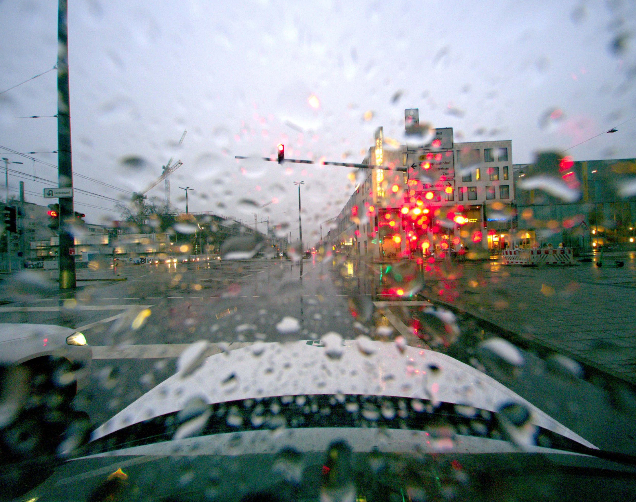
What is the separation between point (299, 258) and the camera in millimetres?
47873

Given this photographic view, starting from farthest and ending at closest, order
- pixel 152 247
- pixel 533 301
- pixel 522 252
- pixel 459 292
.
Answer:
pixel 152 247
pixel 522 252
pixel 459 292
pixel 533 301

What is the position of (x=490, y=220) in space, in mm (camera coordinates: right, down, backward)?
(31453, -5441, -44583)

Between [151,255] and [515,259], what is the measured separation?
79.0 meters

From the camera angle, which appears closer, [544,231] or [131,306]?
[131,306]

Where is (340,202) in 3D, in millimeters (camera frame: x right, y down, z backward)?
(4287, -10880, -55929)

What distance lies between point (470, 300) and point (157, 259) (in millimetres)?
75516

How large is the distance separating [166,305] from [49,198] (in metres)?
8.33

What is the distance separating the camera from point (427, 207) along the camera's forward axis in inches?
1770

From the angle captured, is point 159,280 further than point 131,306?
Yes

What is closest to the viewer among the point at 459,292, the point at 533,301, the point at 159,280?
the point at 533,301

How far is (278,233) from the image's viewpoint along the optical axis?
39.5m

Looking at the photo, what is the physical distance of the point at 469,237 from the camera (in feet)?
157

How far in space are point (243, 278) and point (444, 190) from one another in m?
10.9

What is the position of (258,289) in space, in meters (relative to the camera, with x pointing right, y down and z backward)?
(-2.48, 1.53, -9.27)

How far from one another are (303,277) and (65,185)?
1101cm

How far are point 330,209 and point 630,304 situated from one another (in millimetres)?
52529

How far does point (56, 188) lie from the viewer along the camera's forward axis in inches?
392

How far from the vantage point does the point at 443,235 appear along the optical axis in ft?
164

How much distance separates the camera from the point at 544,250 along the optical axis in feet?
48.6

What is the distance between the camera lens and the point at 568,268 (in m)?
11.9

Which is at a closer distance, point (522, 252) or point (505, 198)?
point (522, 252)

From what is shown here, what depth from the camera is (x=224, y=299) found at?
7.47 metres
